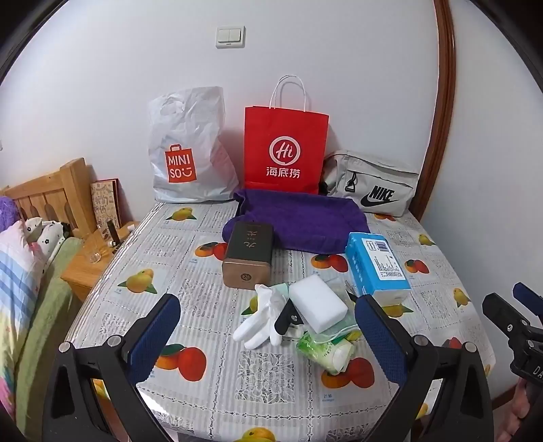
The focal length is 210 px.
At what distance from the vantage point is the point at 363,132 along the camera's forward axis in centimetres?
60.9

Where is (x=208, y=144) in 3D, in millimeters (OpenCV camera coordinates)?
(-147, -222, 459)

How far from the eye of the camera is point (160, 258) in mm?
394

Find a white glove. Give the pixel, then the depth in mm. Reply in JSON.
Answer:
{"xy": [263, 321], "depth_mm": 268}

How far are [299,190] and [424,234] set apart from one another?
0.456 meters

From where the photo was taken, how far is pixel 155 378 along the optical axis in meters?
0.208

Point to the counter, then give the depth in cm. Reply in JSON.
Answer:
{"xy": [217, 381], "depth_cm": 22.5}

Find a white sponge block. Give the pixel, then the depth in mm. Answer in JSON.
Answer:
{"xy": [319, 303], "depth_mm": 269}

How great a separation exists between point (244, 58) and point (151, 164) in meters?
0.430

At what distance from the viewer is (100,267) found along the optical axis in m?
0.553

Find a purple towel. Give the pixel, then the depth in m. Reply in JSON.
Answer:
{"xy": [302, 219], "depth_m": 0.546}

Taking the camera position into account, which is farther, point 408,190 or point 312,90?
point 408,190

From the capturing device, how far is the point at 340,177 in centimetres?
60.0

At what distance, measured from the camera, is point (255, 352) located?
0.877 ft

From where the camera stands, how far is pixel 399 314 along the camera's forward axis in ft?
1.053

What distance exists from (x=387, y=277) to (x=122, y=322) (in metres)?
0.463

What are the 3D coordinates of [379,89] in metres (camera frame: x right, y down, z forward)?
(0.382, -0.502, 0.509)

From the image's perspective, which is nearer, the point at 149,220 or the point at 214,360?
the point at 214,360

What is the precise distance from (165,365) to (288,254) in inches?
12.48

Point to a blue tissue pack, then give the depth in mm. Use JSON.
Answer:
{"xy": [377, 265], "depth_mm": 343}

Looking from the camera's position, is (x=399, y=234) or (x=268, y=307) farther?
(x=399, y=234)

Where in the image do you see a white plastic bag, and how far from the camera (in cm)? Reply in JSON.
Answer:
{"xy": [190, 150], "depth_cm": 45.5}

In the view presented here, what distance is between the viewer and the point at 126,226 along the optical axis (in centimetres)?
75.0
